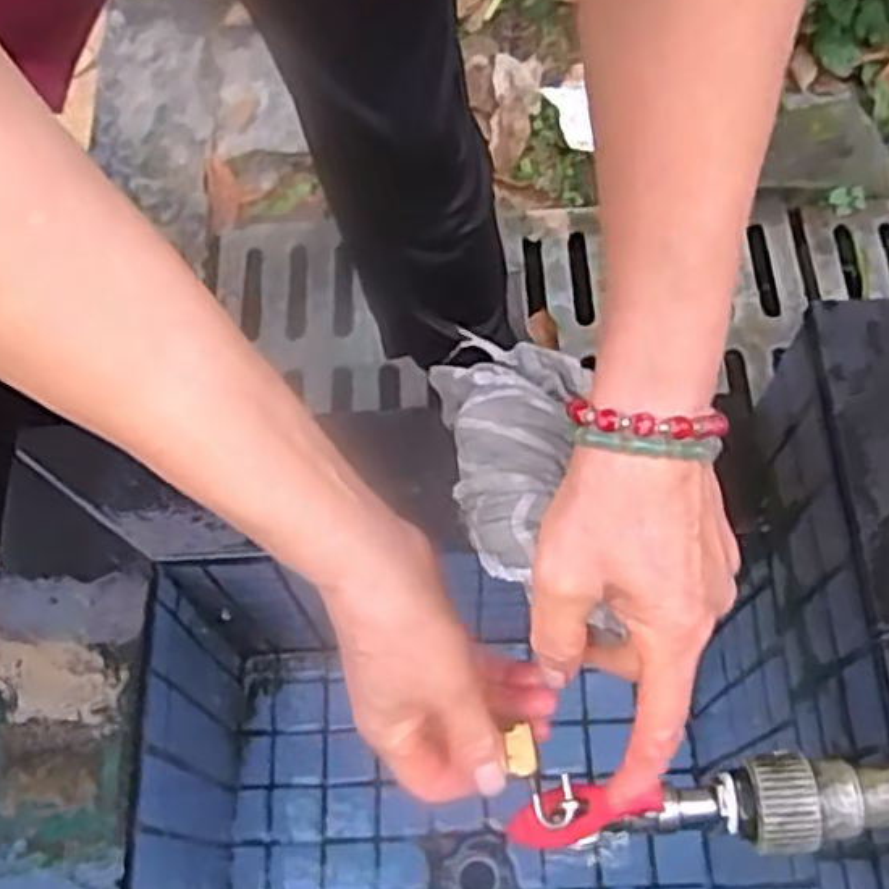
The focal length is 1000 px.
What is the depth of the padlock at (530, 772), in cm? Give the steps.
Opposite edges: (510, 729), (569, 824)
True size ≈ 4.9 cm
Size in pixels = √((569 - 510)² + (824 - 729)²) = 112 px
Distance = focal length · true size / size in pixels = 1000 · 4.9 / 112 = 43.8 cm
